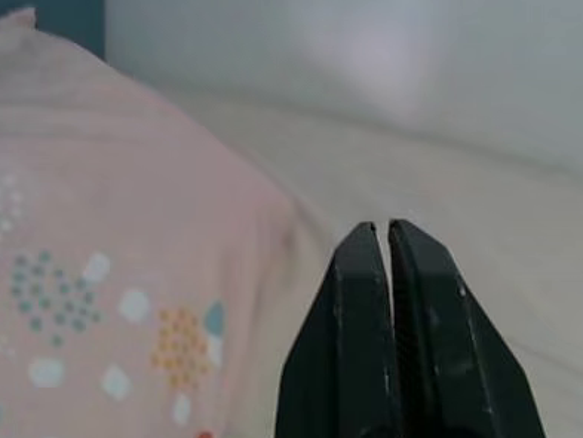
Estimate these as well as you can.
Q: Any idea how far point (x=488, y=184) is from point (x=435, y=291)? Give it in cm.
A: 83.6 cm.
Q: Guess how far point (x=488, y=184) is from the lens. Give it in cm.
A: 87.3 cm.
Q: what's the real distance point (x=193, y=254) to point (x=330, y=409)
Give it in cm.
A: 42.3 cm.
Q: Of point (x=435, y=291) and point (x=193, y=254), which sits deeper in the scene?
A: Point (x=193, y=254).
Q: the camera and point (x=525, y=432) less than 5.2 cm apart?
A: No.
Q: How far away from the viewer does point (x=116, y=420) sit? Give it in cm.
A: 38.2 cm.
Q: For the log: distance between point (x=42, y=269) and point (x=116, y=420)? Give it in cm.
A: 10.6 cm.
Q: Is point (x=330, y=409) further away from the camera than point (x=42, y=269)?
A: No.
